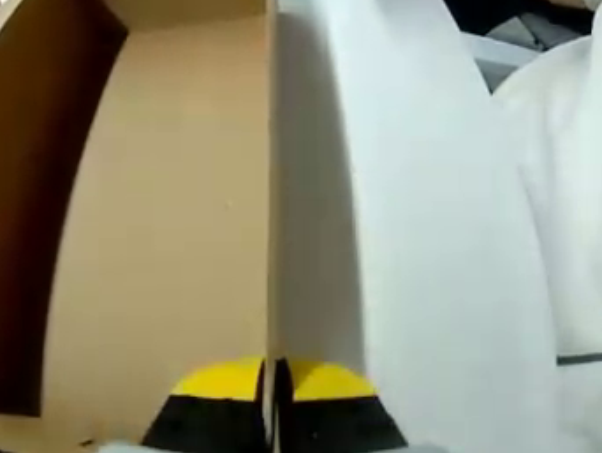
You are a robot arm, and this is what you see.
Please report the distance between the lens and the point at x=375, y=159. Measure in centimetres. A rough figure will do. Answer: Around 20cm
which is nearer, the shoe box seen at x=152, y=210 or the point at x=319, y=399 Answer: The point at x=319, y=399
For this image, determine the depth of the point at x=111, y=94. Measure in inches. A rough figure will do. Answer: Around 9in
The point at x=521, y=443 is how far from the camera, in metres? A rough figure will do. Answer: Around 0.14m
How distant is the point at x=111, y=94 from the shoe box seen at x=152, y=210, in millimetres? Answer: Around 104mm
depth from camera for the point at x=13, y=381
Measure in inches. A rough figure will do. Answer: Around 6in
